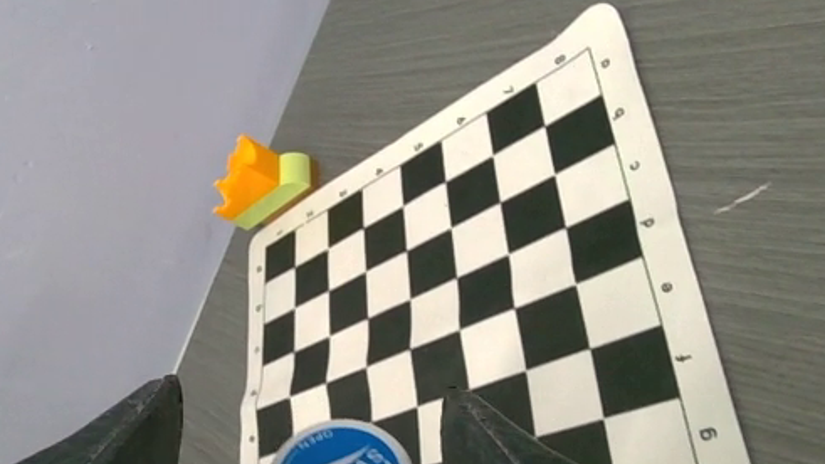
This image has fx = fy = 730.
**The chessboard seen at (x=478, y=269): left or right of the hand?**
right

**Tell me how much farther the gripper must advance to line up with the chessboard. Use millimeters.**
Still 219 mm.

